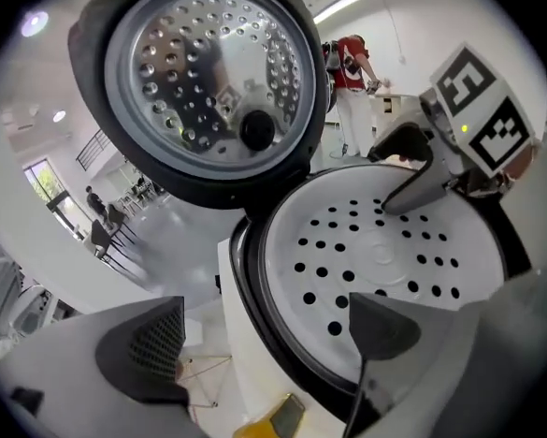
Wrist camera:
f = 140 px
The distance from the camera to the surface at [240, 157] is 14.9 cm.
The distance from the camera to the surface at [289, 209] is 16.6 cm.
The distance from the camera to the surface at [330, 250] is 15.5 cm.
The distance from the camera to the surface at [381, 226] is 16.2 cm.
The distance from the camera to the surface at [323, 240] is 16.7 cm.
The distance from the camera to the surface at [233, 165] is 14.5 cm.
